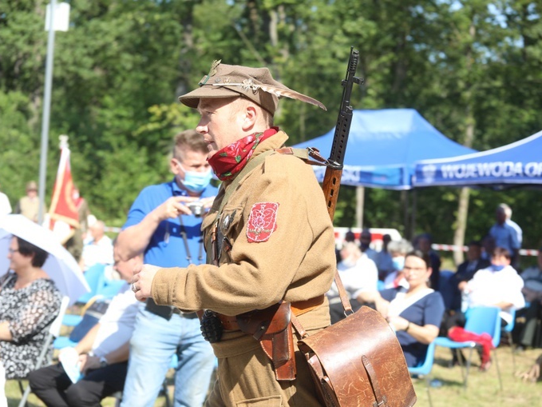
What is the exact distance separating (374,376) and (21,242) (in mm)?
3656

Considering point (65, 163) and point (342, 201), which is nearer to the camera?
point (65, 163)

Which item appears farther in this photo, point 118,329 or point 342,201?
point 342,201

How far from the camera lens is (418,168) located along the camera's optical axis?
11.0 meters

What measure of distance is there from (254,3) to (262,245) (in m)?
25.1

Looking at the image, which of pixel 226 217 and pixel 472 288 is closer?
pixel 226 217

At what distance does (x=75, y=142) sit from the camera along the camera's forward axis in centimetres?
2887

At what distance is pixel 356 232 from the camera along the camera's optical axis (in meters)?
19.4

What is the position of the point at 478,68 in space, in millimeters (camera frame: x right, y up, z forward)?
(5757, 3742, 22354)

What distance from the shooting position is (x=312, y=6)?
24.3m

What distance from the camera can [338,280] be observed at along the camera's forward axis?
9.40 ft

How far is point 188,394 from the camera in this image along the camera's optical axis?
4.37 m

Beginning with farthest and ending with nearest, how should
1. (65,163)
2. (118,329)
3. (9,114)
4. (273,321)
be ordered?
(9,114) > (65,163) > (118,329) > (273,321)

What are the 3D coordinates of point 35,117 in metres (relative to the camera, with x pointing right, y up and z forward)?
(-8.40, 3.07, 28.50)

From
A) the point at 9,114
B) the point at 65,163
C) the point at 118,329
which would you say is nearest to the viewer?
the point at 118,329

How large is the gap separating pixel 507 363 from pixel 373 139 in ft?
14.5

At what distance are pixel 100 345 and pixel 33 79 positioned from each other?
25.6 meters

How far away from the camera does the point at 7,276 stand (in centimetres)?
580

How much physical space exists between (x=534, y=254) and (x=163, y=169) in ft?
41.7

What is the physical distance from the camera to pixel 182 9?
26007mm

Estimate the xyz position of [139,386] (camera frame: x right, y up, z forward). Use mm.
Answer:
(-694, -963, 4217)

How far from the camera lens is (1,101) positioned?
25.5 metres

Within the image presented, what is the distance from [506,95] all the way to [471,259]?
1139 cm
